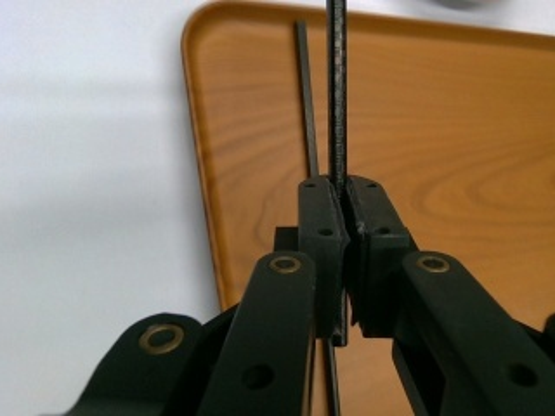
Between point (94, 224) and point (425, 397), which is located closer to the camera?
point (425, 397)

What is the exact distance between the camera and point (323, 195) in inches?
3.72

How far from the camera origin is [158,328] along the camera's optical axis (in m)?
0.063

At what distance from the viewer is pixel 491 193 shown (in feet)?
0.817

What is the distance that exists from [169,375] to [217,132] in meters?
0.157

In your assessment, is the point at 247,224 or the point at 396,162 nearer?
the point at 247,224

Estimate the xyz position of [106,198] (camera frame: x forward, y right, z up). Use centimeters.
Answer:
(17.5, -7.6, 0.4)

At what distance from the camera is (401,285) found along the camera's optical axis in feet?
0.238

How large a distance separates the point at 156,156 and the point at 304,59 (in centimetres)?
10.1

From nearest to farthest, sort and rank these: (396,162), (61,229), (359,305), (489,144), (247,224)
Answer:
(359,305), (61,229), (247,224), (396,162), (489,144)

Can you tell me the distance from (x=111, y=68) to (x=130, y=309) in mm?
114

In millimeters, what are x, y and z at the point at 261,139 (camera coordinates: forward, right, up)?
(203, -8, 37)

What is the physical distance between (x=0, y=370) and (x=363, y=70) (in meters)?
0.233

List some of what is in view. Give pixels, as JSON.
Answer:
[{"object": "held black chopstick", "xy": [337, 96]}]

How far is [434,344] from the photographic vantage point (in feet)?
0.192

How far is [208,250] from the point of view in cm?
18.5

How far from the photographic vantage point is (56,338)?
0.158 m

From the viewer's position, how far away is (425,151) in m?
0.237
